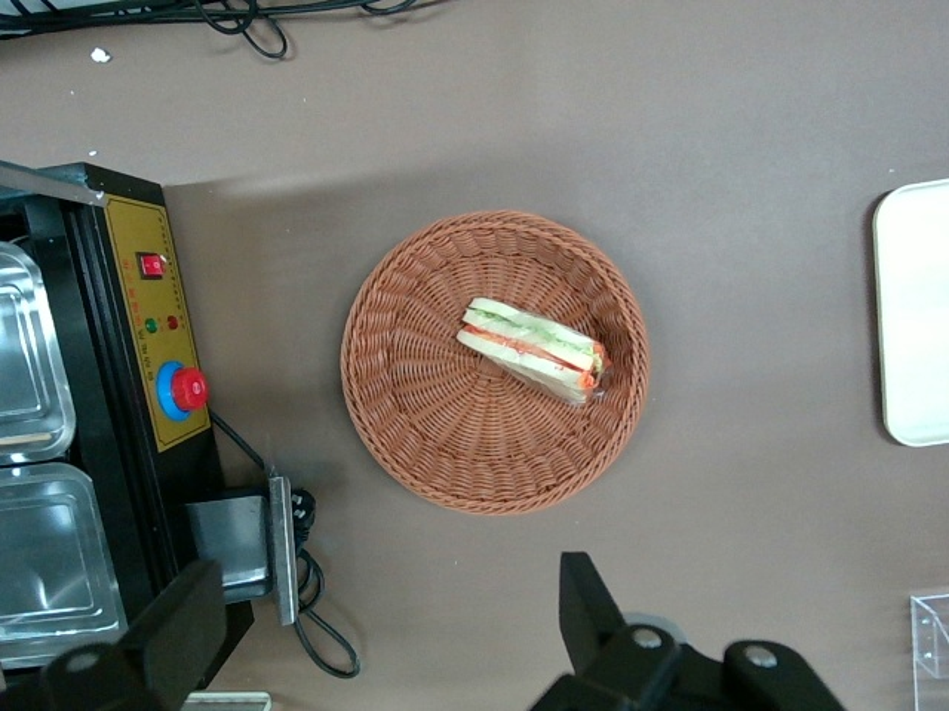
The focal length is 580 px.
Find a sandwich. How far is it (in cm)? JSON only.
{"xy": [552, 356], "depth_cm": 49.0}
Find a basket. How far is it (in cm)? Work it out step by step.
Position in the image: (479, 443)
Edge pixels: (341, 362), (648, 362)
Span in pixels = 648 - 341 = 307 px
Real span ≈ 29.2 cm
Depth = focal length × real span / span in pixels = 580 × 29.2 / 307 = 55.2 cm
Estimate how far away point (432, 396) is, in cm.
59.6
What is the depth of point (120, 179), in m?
0.504
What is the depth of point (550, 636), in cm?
64.6
